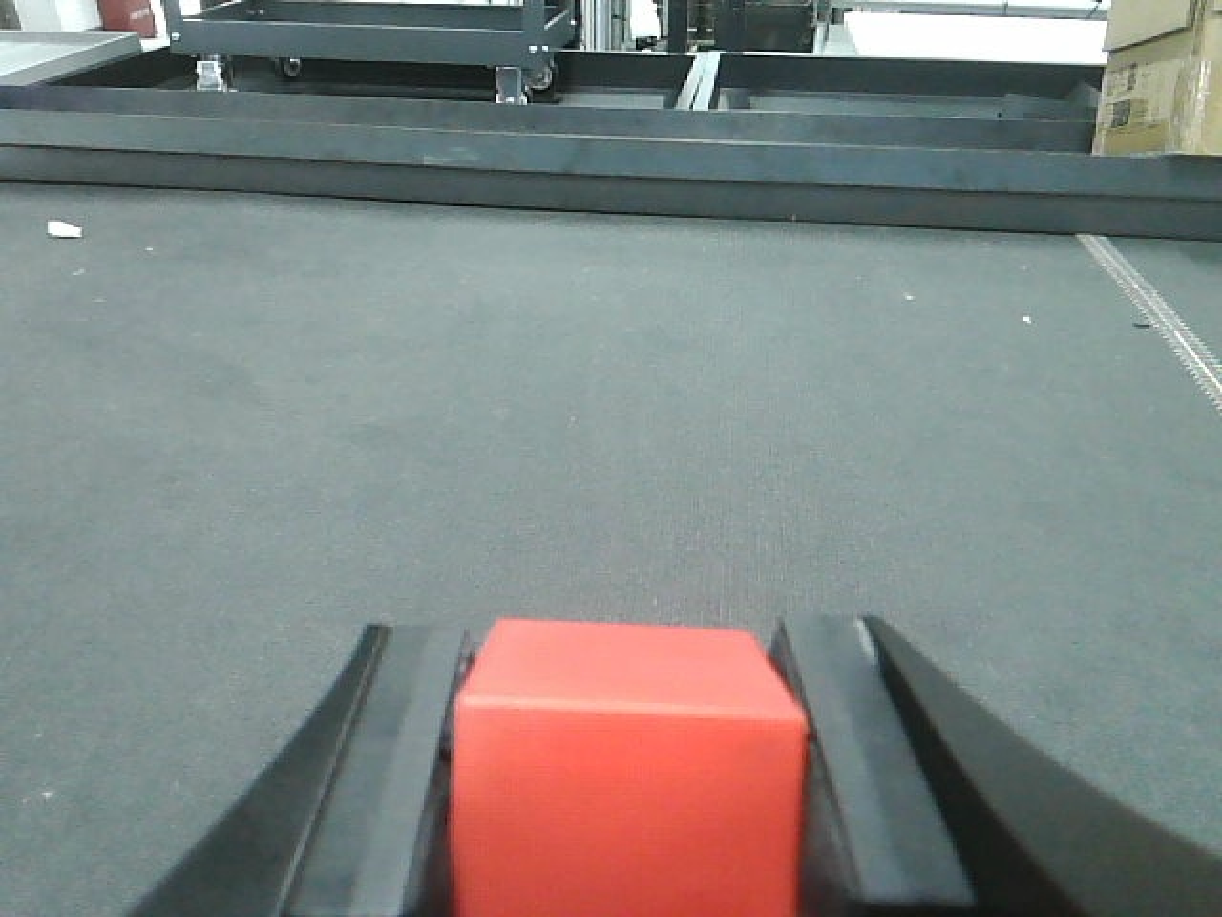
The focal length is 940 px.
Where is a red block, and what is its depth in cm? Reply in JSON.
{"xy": [627, 795], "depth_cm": 9.1}
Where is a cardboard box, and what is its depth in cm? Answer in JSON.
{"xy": [1159, 77], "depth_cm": 90.1}
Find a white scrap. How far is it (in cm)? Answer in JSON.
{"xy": [65, 230], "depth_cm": 93.0}
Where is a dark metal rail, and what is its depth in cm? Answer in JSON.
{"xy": [611, 161], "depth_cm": 95.4}
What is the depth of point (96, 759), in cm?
40.3
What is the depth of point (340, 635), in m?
0.467
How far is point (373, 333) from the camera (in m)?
0.752
